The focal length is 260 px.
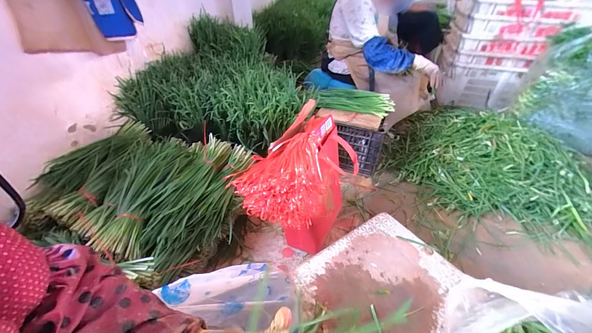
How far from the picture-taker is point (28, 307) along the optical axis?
226 millimetres

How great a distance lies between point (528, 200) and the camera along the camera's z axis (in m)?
1.027

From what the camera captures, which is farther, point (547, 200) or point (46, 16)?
point (547, 200)

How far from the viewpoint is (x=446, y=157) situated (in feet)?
3.931

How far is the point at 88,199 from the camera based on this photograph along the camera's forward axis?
84.4 cm

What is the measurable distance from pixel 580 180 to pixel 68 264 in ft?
5.156

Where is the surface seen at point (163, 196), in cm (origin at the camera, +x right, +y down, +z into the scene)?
(-43.1, 9.7, 83.1)

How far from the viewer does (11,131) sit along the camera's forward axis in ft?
2.784

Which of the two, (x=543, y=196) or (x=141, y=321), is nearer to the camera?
(x=141, y=321)

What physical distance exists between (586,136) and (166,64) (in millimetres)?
2007

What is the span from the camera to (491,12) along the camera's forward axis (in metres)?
1.294

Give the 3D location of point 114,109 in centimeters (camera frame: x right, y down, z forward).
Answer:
(-77.8, -24.3, 109.8)

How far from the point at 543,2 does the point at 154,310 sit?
1.888 meters

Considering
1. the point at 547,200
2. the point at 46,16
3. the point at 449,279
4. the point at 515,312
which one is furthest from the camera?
the point at 547,200

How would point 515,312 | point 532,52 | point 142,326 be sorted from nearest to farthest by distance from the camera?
point 142,326, point 515,312, point 532,52

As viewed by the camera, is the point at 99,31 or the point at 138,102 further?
the point at 138,102

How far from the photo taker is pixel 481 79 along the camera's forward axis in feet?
4.859

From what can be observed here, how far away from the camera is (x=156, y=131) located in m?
1.212

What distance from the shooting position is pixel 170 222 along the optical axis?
0.793 metres

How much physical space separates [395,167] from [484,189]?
371 millimetres

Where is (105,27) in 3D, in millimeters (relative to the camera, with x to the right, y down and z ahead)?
(-637, -464, 853)

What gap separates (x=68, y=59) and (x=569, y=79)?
2.029 m

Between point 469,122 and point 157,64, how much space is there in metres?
1.574
